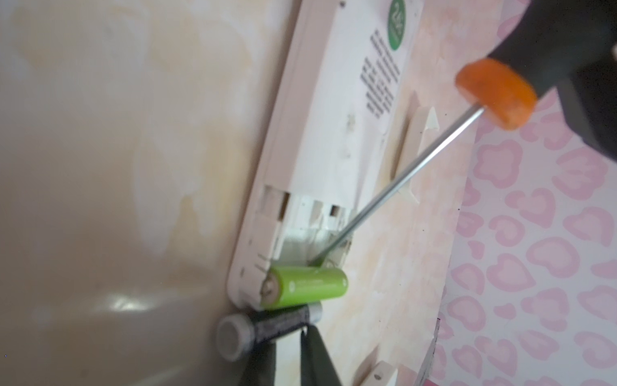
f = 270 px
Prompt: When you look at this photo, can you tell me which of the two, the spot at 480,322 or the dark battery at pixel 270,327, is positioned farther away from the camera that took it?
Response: spot at 480,322

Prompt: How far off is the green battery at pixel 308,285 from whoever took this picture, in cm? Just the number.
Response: 8.1

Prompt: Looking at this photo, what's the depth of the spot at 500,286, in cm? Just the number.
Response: 60.8

